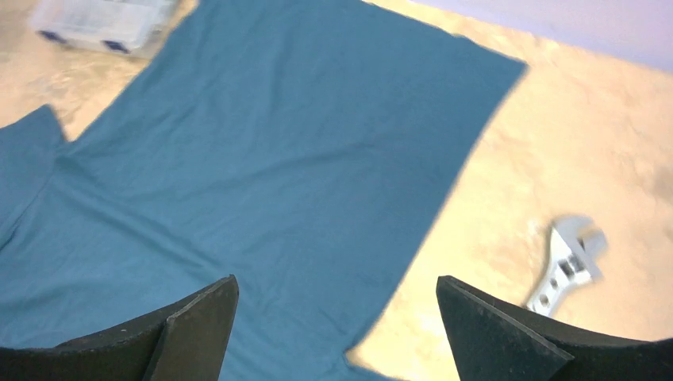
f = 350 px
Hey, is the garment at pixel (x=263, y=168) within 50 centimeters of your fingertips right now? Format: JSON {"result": true}
